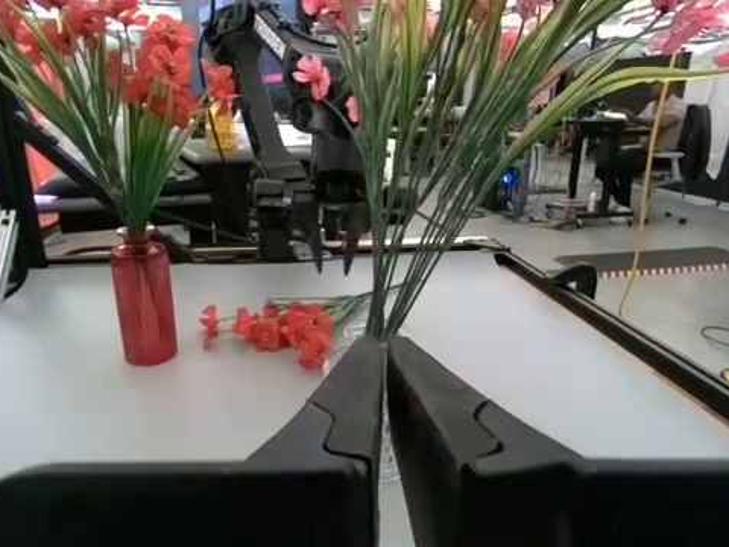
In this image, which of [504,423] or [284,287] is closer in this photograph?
[504,423]

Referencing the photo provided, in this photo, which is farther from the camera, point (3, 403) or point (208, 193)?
point (208, 193)

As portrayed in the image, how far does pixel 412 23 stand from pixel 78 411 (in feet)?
1.248

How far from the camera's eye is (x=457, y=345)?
0.529 metres

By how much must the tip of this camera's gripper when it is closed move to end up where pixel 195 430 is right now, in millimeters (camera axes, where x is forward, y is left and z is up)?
(262, 134, -102)

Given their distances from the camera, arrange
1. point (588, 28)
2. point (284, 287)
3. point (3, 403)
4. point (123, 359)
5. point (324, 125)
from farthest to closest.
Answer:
point (284, 287), point (324, 125), point (123, 359), point (3, 403), point (588, 28)

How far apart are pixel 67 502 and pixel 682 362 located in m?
0.570

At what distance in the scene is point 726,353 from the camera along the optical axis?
2695 mm

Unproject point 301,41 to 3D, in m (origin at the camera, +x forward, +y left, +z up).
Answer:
(0.603, 0.078, 0.285)

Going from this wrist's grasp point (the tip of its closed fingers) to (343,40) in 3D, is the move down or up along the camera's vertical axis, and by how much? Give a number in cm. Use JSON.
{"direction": "up", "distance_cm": 17.8}

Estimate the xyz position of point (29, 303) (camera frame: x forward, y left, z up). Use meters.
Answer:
(0.596, 0.425, -0.037)

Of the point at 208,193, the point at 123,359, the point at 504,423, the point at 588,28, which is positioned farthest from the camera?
the point at 208,193

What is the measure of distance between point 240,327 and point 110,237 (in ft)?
1.716

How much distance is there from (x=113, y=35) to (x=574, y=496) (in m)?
0.461

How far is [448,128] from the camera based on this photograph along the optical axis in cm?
29.2

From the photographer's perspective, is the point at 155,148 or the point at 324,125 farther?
the point at 324,125

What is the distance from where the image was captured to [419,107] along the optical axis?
297 mm

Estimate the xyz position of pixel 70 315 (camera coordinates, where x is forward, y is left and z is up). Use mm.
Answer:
(565, 351, -50)

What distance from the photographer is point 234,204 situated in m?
0.988

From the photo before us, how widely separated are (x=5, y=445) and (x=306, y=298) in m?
0.361

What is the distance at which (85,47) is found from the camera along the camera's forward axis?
0.379 metres

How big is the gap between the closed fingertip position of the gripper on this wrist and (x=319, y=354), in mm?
363

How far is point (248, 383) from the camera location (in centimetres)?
43.9

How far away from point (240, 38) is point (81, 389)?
0.520 m

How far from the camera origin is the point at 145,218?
0.462 meters

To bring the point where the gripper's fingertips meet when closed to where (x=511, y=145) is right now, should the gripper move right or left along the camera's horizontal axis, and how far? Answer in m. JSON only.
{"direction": "right", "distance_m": 0.081}

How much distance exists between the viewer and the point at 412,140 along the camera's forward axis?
0.303m
